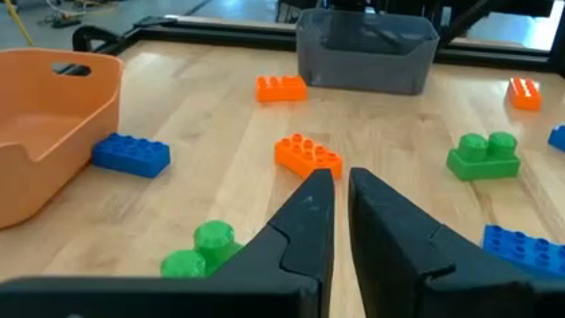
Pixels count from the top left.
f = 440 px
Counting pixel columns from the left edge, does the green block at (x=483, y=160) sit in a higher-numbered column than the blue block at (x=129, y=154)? yes
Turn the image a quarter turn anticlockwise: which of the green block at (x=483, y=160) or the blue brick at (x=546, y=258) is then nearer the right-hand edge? the blue brick
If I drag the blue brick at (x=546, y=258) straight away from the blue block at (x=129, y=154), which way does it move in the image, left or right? right
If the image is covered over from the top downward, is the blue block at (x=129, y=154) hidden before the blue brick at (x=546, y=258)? yes
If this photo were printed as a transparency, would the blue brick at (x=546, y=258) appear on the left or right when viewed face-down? left
